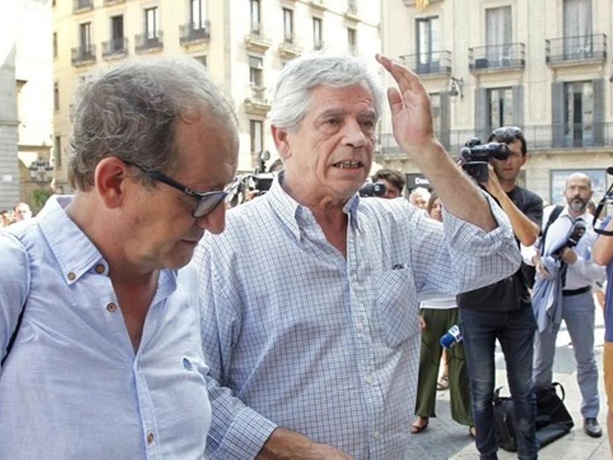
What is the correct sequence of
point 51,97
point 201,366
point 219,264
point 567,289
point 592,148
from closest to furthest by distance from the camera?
point 201,366 < point 219,264 < point 567,289 < point 592,148 < point 51,97

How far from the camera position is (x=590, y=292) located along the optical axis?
5.55 metres

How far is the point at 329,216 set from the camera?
2.34m

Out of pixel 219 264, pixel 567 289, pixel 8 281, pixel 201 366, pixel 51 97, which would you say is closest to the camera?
pixel 8 281

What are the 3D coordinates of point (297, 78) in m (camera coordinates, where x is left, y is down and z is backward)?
(0.03, -0.44, -2.26)

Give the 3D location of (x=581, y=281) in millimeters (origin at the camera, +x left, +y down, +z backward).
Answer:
(-1920, 362, -5480)

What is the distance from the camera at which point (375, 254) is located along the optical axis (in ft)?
7.57

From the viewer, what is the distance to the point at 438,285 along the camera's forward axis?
2.40 m

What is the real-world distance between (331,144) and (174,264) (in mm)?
853

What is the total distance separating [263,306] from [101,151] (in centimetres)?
85

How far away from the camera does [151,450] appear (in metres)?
1.45

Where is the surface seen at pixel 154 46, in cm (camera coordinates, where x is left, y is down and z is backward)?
(709, -861, -3668)

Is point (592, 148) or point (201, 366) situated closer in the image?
point (201, 366)

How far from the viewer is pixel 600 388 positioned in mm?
6653

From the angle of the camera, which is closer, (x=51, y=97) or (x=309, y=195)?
(x=309, y=195)

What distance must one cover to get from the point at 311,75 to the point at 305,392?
0.88m

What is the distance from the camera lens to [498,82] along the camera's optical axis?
93.6 feet

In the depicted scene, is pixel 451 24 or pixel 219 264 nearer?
pixel 219 264

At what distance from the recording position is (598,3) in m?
26.8

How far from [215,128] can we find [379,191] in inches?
183

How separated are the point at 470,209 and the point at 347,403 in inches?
24.8

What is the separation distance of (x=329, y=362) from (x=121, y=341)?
31.3 inches

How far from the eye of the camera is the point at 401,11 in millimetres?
29772
